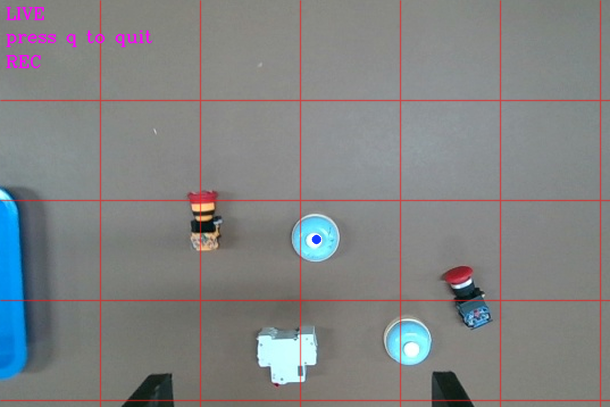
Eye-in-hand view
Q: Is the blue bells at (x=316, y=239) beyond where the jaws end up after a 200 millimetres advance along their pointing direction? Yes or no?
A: yes
